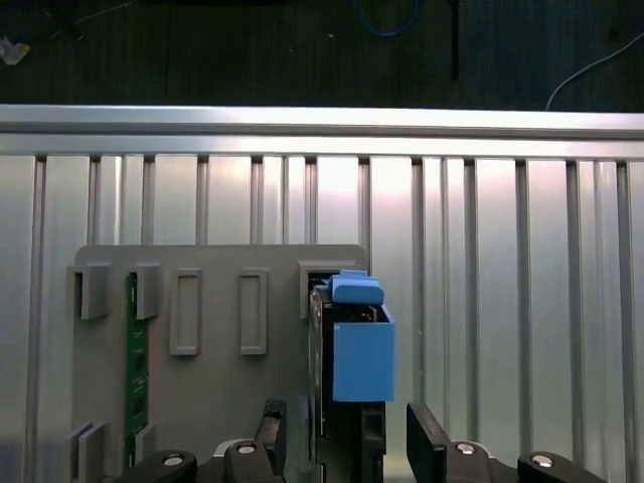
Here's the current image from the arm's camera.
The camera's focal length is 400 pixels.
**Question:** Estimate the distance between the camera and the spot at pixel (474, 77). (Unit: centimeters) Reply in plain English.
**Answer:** It's about 116.0 cm away.

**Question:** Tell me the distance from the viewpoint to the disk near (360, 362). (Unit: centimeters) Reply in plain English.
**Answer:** About 13.2 cm.

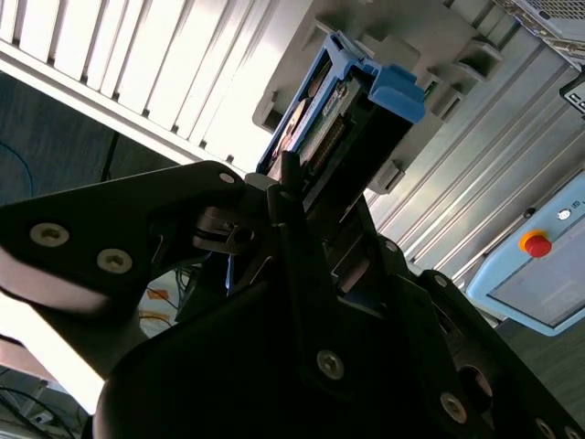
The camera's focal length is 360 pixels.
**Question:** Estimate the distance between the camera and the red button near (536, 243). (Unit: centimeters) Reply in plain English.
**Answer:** It's about 47.1 cm away.

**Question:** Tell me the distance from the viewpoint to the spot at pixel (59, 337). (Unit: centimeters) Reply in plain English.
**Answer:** About 6.8 cm.

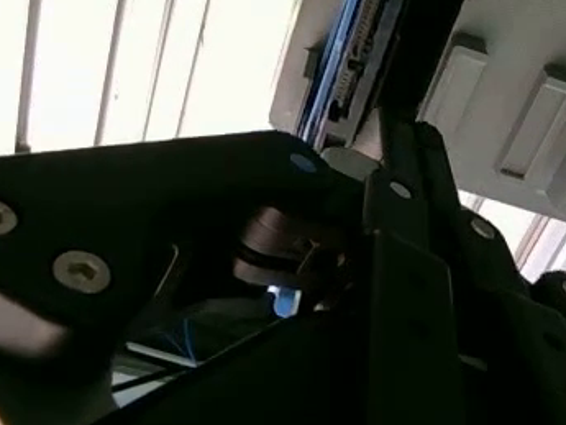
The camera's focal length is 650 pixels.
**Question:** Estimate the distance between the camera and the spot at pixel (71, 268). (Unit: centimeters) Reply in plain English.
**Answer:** It's about 7.7 cm away.

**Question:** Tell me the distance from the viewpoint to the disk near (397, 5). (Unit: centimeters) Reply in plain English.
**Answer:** About 14.9 cm.

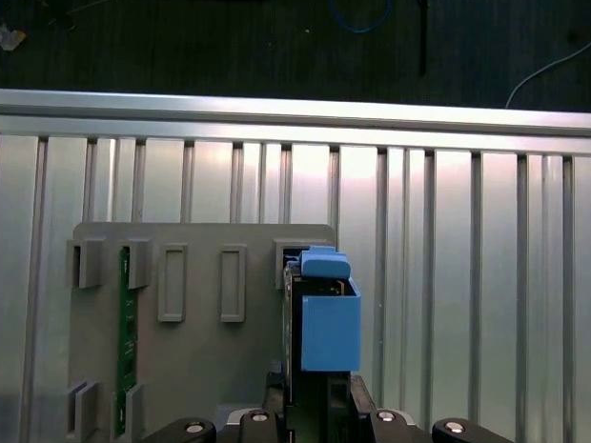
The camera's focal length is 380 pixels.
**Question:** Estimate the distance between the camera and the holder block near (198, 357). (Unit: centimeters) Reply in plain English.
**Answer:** It's about 29.0 cm away.

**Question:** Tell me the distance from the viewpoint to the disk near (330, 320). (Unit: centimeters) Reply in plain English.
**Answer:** About 12.5 cm.

